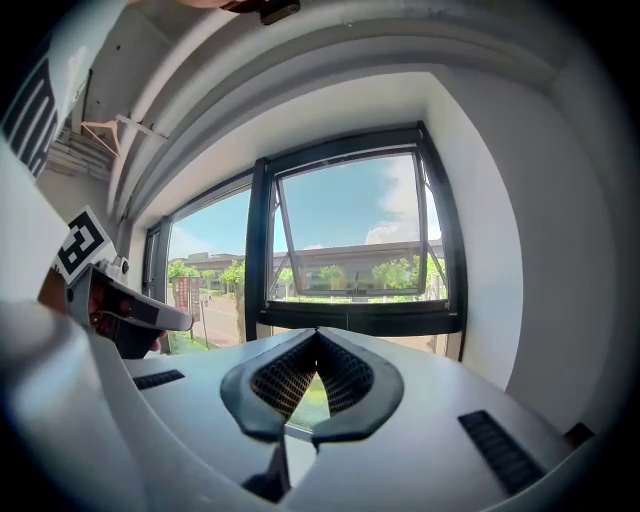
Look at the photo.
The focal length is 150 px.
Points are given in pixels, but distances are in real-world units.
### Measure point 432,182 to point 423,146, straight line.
A string stretched from point 432,182 to point 423,146 would measure 7 inches.

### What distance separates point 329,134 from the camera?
The estimated depth of point 329,134 from the camera is 26 inches.

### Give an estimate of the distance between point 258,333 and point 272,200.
Point 272,200 lies at a distance from point 258,333 of about 28 inches.

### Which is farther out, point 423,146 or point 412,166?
Of point 423,146 and point 412,166, the one with the larger depth is point 412,166.

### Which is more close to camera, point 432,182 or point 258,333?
Between point 432,182 and point 258,333, the one closer to the camera is point 432,182.

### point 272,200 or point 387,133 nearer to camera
Point 272,200 and point 387,133 differ in depth, and the closer of them is point 387,133.

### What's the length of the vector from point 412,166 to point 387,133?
The vector from point 412,166 to point 387,133 has a length of 8 inches.

